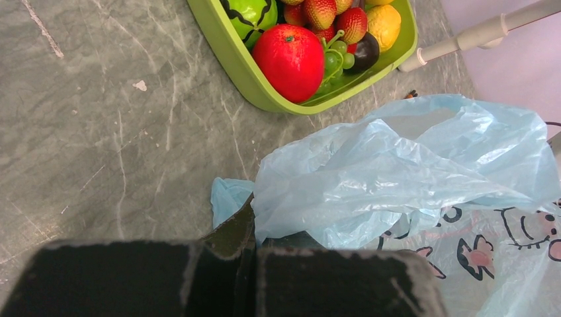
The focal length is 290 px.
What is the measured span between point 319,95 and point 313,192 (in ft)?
1.004

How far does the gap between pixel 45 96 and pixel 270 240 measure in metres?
0.263

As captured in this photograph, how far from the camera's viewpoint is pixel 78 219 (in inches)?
9.52

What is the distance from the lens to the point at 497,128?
123 mm

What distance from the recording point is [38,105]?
23.6 cm

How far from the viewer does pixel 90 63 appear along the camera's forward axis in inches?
10.34

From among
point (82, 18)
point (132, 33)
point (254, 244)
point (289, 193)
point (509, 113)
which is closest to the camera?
point (254, 244)

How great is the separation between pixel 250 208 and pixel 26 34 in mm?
271

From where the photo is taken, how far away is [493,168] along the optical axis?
118mm

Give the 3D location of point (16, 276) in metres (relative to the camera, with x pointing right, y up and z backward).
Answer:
(-0.201, -0.089, -0.215)

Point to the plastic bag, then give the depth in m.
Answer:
[397,165], 0.100 m

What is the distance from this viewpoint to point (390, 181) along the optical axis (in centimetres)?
9.7

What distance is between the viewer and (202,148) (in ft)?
1.030

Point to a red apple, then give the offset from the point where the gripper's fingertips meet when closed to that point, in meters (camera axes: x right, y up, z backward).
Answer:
[291, 59], offset (0.017, 0.112, -0.120)

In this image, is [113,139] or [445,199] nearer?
[445,199]

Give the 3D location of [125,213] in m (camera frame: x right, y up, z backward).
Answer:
(-0.143, -0.049, -0.262)

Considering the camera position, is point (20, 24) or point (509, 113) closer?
point (509, 113)

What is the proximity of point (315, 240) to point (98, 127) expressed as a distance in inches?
9.92

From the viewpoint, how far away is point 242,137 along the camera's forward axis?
1.129 feet

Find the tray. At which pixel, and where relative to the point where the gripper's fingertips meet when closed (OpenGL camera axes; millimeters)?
(221, 46), offset (-55, 137, -150)
